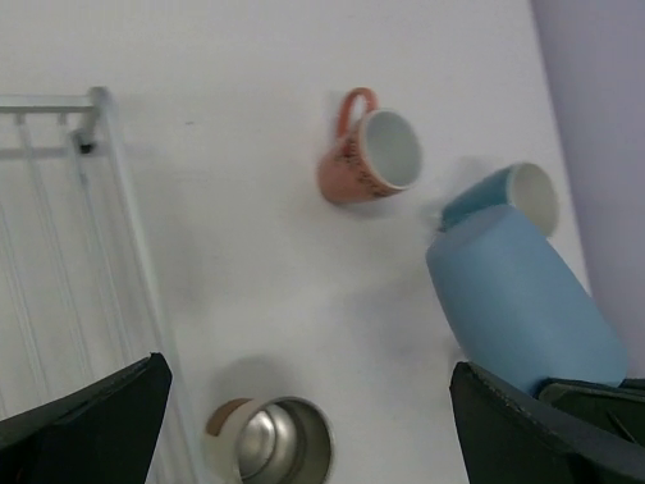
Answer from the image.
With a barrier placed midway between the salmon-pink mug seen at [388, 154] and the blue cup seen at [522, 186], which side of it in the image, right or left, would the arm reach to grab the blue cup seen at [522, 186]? right
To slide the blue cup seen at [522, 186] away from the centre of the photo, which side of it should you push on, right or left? left
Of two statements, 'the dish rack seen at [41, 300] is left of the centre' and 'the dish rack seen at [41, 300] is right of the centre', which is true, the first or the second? the first
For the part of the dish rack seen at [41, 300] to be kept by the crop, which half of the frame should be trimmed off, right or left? right
